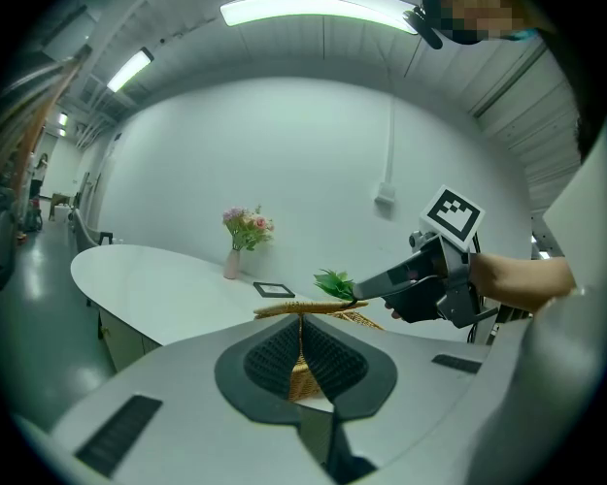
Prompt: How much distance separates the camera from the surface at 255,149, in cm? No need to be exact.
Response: Around 76 centimeters.

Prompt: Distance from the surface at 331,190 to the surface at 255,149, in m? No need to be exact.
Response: Around 0.51 meters.

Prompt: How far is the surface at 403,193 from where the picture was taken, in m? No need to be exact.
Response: Around 0.69 meters.

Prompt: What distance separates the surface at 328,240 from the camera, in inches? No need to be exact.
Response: Around 28 inches.

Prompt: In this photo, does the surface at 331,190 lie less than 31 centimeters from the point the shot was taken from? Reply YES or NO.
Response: NO.

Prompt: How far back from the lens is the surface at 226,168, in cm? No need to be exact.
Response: Around 77 centimeters.

